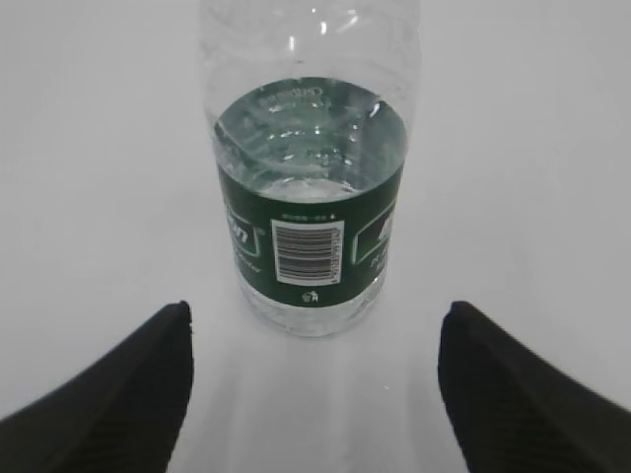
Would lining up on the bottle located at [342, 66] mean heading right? Yes.
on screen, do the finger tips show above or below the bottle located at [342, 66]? Below.
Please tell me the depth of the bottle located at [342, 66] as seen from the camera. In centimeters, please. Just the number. 33.2
